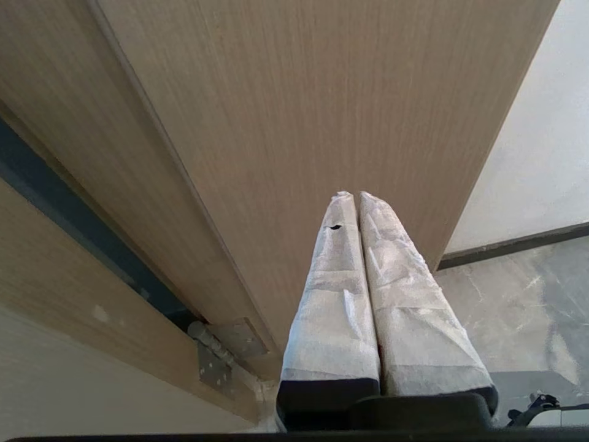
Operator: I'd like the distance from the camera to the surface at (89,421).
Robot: roughly 35.8 cm
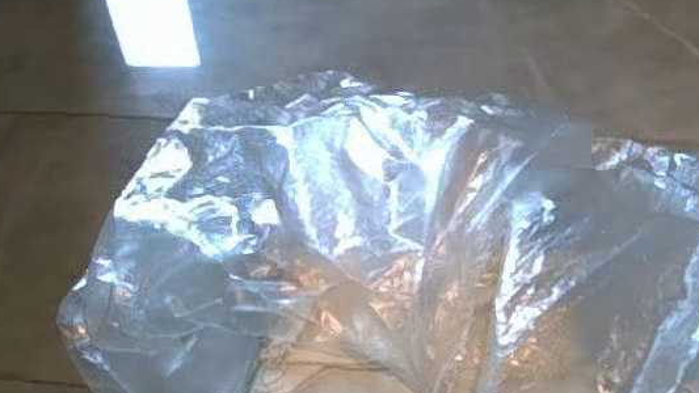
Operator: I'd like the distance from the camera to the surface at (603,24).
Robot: roughly 124.5 cm
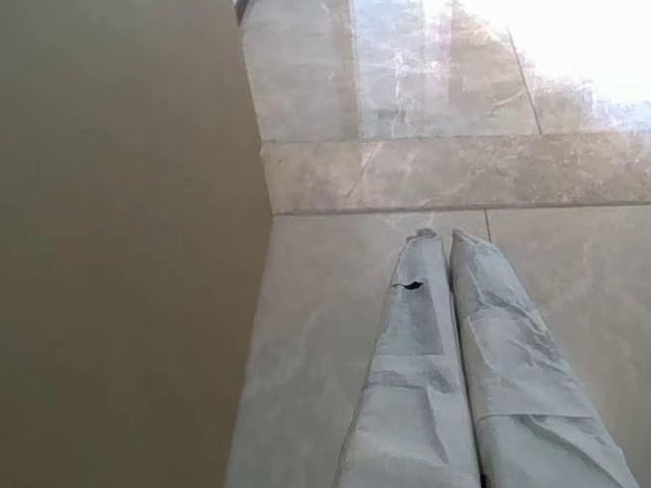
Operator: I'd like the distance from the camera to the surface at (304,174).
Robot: roughly 134.9 cm
